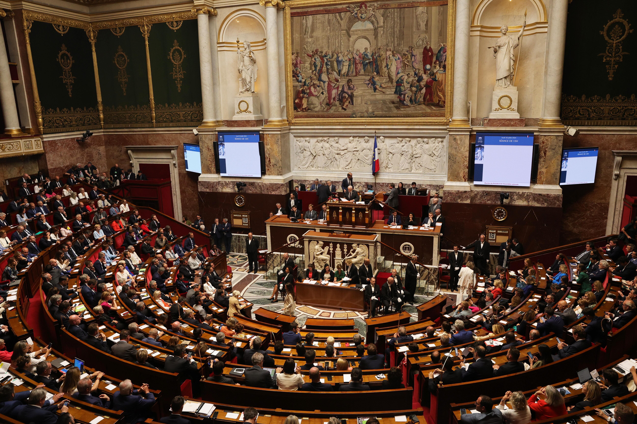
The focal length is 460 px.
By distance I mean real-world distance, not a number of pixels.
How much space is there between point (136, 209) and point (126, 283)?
6.96 m

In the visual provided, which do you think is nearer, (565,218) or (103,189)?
(565,218)

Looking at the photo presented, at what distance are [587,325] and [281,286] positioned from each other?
9.10 meters

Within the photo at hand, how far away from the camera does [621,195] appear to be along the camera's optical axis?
52.7ft

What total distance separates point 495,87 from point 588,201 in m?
5.32

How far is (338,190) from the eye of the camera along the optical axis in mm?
19000

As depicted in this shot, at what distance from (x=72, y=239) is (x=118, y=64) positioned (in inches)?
423

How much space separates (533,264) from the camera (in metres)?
14.6

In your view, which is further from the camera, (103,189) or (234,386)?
(103,189)

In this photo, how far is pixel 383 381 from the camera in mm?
7066

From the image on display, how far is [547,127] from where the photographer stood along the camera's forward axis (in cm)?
1562

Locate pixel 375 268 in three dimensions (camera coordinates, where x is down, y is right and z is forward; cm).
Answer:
(187, 188, 1501)

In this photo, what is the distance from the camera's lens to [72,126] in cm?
2088

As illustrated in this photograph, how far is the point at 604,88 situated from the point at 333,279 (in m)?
11.5

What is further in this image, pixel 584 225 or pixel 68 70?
pixel 68 70

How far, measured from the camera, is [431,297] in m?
14.6

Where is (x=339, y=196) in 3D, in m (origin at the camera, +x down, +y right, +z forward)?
(-0.60, 0.83, 17.88)

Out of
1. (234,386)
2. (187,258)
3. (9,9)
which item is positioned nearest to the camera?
(234,386)

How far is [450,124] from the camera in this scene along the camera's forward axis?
1694cm

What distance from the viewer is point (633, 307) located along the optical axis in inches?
320

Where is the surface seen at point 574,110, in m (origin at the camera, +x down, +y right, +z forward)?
(-3.61, 9.13, 16.27)

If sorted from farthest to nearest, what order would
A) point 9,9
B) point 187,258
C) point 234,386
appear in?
point 9,9
point 187,258
point 234,386

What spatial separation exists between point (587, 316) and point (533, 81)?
1150 centimetres
